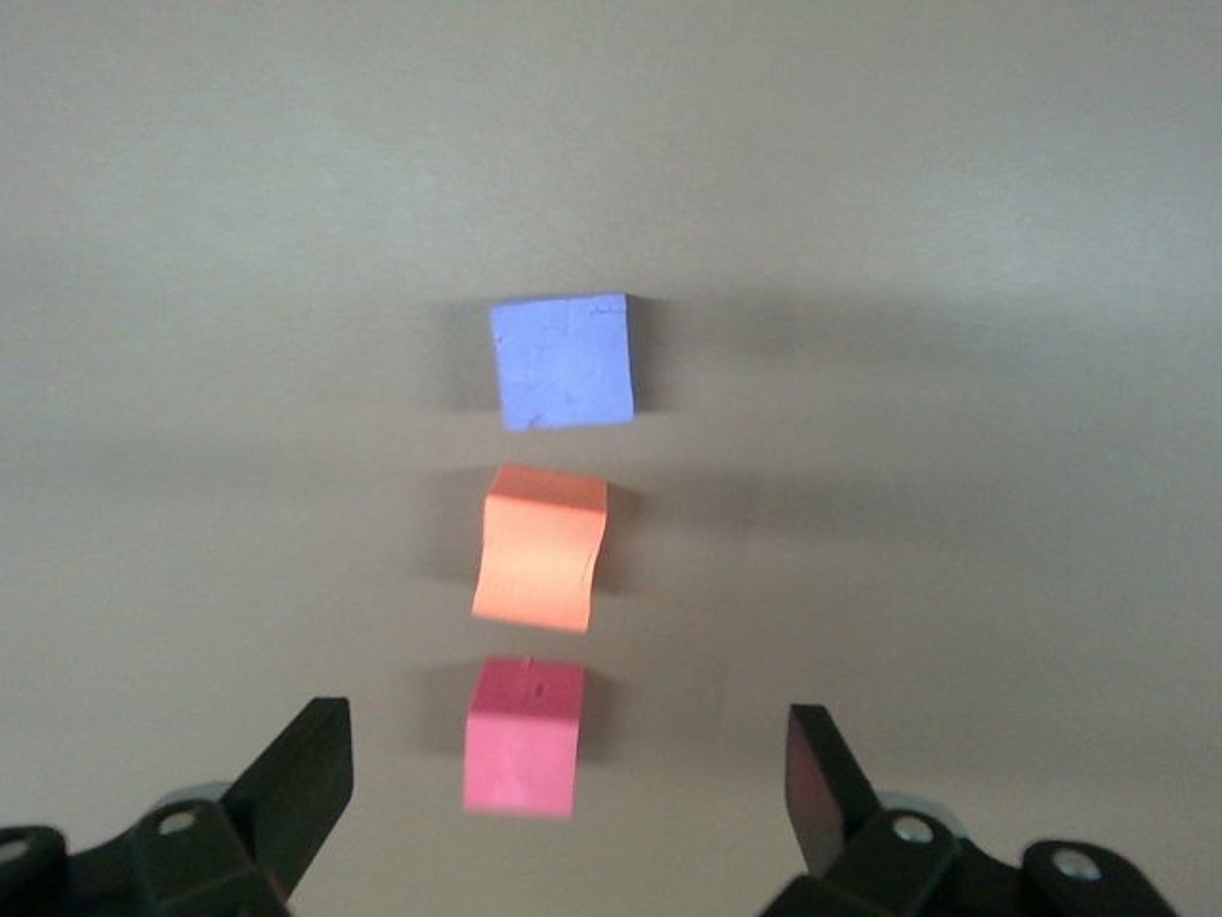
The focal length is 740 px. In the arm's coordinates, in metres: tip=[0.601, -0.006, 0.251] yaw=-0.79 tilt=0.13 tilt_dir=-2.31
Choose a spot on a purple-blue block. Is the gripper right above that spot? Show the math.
Purple-blue block: at (562, 348)
Spot straight below the gripper: (594, 487)
Error right in the picture ≈ -0.012 m
Error up in the picture ≈ 0.076 m
Picture right, in the arm's axes = (cos(yaw), sin(yaw)) = (cos(-0.79), sin(-0.79)) = (0.704, -0.710)
Picture up, in the arm's axes = (-sin(yaw), cos(yaw)) = (0.710, 0.704)
Move = error right · picture right + error up · picture up = -0.012 · (0.704, -0.710) + 0.076 · (0.710, 0.704) = (0.046, 0.062) m
Target = tip + move = (0.601, -0.006) + (0.046, 0.062) = (0.647, 0.056) m
Distance to move = √(0.046² + 0.062²) = 0.077 m
Lined up (within 0.02 m)? 0.077 ≥ 0.02, so no
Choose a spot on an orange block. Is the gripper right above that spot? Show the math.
Orange block: at (545, 516)
Spot straight below the gripper: (594, 487)
Error right in the picture ≈ -0.023 m
Error up in the picture ≈ -0.006 m
Picture right, in the arm's axes = (cos(yaw), sin(yaw)) = (cos(-0.79), sin(-0.79)) = (0.704, -0.710)
Picture up, in the arm's axes = (-sin(yaw), cos(yaw)) = (0.710, 0.704)
Move = error right · picture right + error up · picture up = -0.023 · (0.704, -0.710) + (-0.006) · (0.710, 0.704) = (-0.020, 0.012) m
Target = tip + move = (0.601, -0.006) + (-0.020, 0.012) = (0.581, 0.006) m
Distance to move = √((-0.020)² + 0.012²) = 0.023 m
Lined up (within 0.02 m)? 0.023 ≥ 0.02, so no
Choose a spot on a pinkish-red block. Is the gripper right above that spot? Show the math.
Pinkish-red block: at (524, 717)
Spot straight below the gripper: (594, 487)
Error right in the picture ≈ -0.040 m
Error up in the picture ≈ -0.118 m
Picture right, in the arm's axes = (cos(yaw), sin(yaw)) = (cos(-0.79), sin(-0.79)) = (0.704, -0.710)
Picture up, in the arm's axes = (-sin(yaw), cos(yaw)) = (0.710, 0.704)
Move = error right · picture right + error up · picture up = -0.040 · (0.704, -0.710) + (-0.118) · (0.710, 0.704) = (-0.112, -0.055) m
Target = tip + move = (0.601, -0.006) + (-0.112, -0.055) = (0.489, -0.061) m
Distance to move = √((-0.112)² + (-0.055)²) = 0.125 m
Lined up (within 0.02 m)? 0.125 ≥ 0.02, so no
